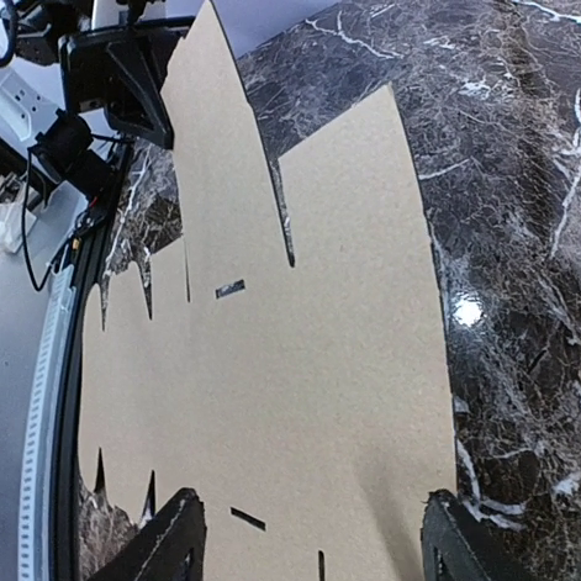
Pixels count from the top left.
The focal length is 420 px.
Query: How far the fingers are from the slit at column 236, row 286 in inches?
Result: 4.5
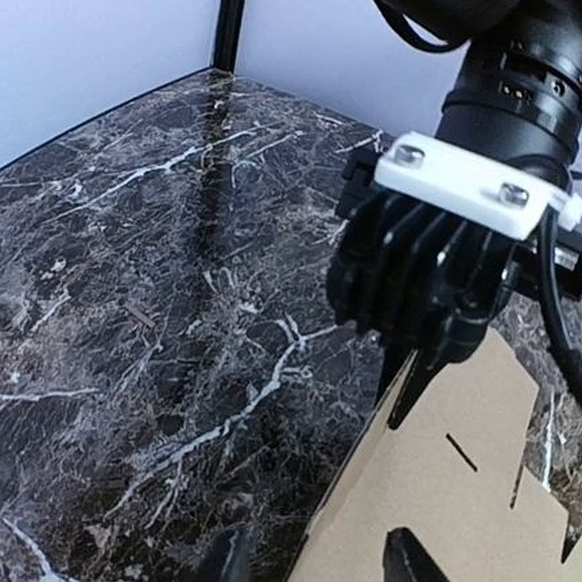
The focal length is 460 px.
Query: How far the fingers are from the slit at column 449, row 437 in inches?
Result: 9.0
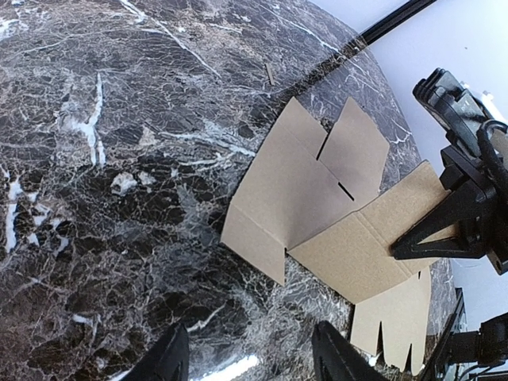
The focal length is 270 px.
Query: How far the fingers are from the paper box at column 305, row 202 in inches?
Result: 6.3
